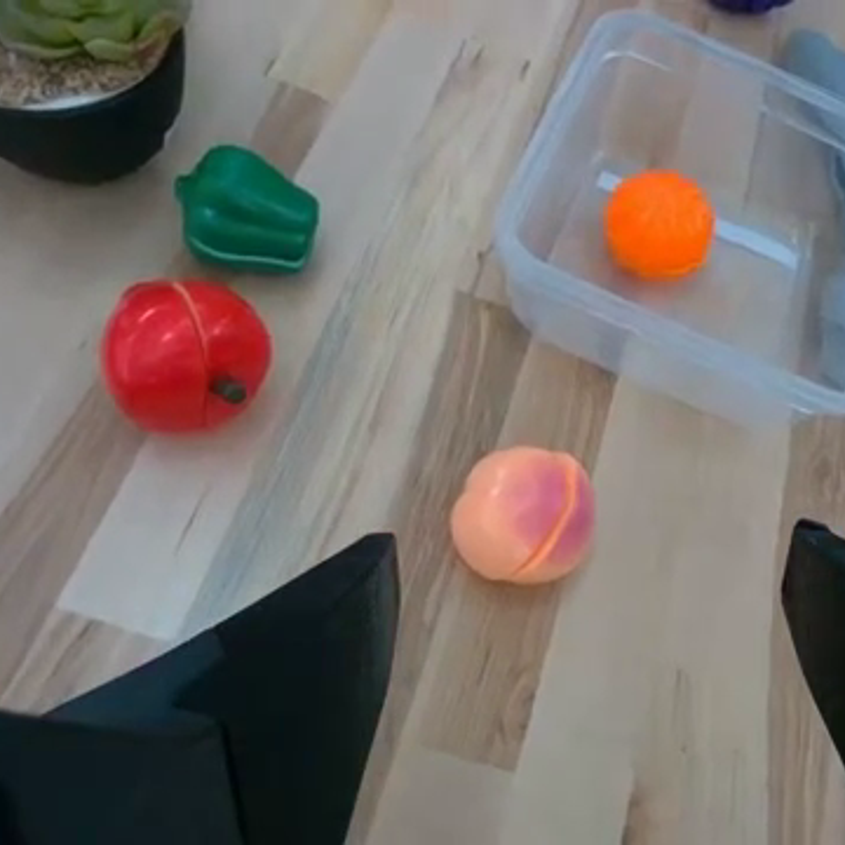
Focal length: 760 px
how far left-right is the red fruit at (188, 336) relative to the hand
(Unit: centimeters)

Left 12.5 centimeters

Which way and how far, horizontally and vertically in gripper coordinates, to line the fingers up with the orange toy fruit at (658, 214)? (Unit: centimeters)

Right 5.4 centimeters / up 3.0 centimeters

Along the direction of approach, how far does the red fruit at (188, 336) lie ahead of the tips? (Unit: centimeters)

16.3 centimeters

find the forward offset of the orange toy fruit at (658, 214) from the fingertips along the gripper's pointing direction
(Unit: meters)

0.265 meters

